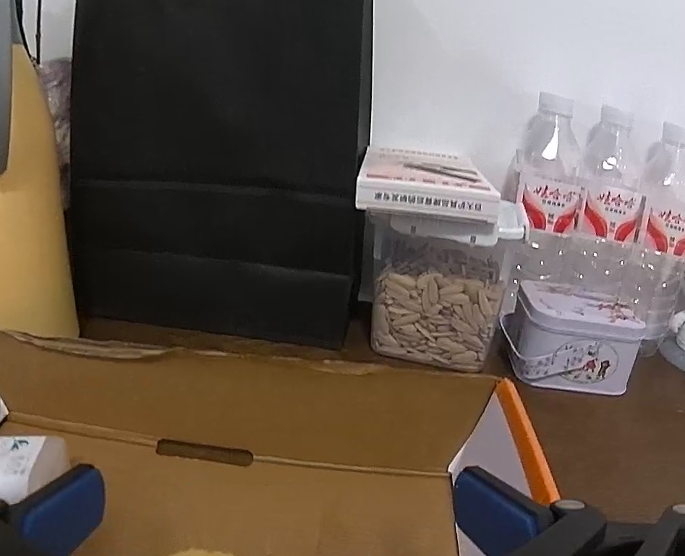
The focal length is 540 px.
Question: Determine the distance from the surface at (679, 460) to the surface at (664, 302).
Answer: Approx. 18.1 cm.

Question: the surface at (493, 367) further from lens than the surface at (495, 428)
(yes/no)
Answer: Yes.

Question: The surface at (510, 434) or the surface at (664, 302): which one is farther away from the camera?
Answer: The surface at (664, 302).

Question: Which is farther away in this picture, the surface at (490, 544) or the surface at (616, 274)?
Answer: The surface at (616, 274).

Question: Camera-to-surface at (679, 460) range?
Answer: Approx. 32.3 cm.

